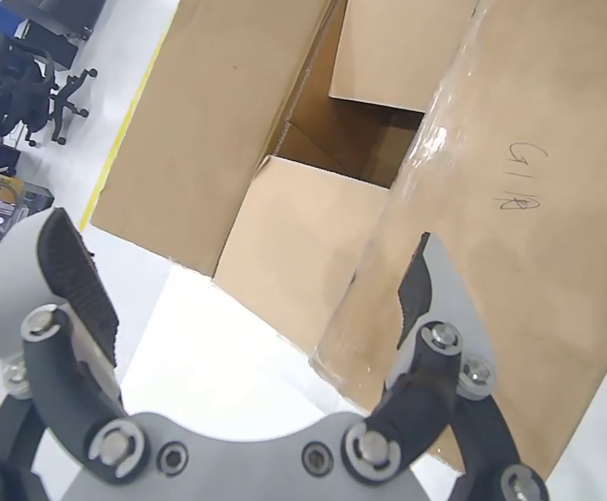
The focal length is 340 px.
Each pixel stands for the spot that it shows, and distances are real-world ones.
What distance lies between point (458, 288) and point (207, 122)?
22.6 cm

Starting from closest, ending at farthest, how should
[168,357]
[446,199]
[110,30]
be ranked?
1. [446,199]
2. [168,357]
3. [110,30]

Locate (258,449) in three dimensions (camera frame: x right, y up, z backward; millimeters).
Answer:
(-8, -35, -62)

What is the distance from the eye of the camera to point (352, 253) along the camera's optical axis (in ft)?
0.74

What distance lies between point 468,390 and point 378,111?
1.043 feet

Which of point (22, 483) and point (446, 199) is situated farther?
point (446, 199)

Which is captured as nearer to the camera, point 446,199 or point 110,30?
point 446,199

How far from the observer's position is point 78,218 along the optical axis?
79.53 inches

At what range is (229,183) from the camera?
10.66 inches

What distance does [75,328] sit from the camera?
0.08 metres

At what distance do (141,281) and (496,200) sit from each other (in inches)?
64.83

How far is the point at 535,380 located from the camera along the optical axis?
16.4cm

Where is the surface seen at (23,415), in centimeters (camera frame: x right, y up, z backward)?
(-6.3, -3.8, -6.9)

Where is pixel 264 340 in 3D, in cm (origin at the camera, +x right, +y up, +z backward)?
(-5.0, -11.5, -44.4)

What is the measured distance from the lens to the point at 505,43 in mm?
193

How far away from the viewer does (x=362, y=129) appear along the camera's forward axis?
341 millimetres

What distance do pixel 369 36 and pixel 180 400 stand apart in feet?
1.69

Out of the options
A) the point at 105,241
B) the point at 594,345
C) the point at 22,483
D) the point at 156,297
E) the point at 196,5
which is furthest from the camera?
the point at 105,241

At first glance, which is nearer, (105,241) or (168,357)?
(168,357)

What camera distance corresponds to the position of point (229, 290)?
0.906 feet

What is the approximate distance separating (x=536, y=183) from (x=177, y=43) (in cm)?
26.1

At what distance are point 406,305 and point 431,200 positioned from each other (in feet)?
0.34

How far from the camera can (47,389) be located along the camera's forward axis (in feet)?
0.21
